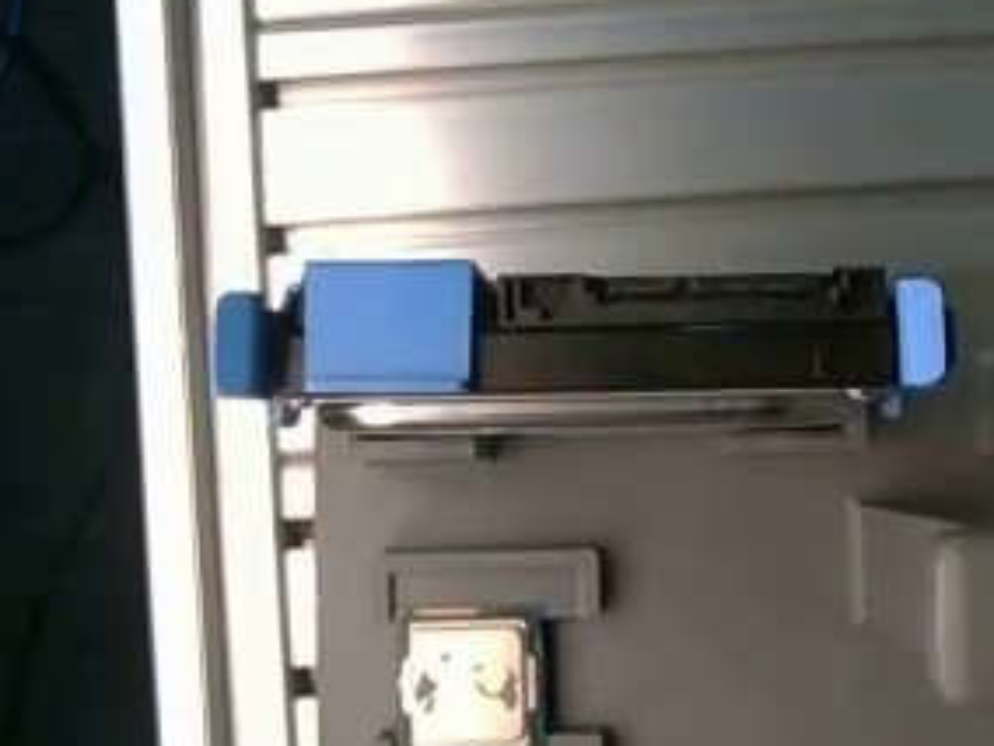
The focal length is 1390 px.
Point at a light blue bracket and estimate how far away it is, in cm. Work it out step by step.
Pixel: (390, 330)
Edge pixels: (302, 327), (481, 327)
Size in pixels = 481 - 302 = 179 px
Physical size ≈ 2.8 cm
Distance from the camera = focal length × physical size / size in pixels = 1390 × 2.8 / 179 = 21.7 cm
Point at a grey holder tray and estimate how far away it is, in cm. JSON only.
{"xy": [736, 621], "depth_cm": 36.6}
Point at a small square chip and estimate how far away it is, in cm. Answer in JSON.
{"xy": [474, 681], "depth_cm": 35.2}
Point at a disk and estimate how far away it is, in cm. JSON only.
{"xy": [586, 330], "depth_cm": 22.0}
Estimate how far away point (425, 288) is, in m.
0.215
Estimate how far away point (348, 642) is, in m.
0.363
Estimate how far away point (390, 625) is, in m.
0.360
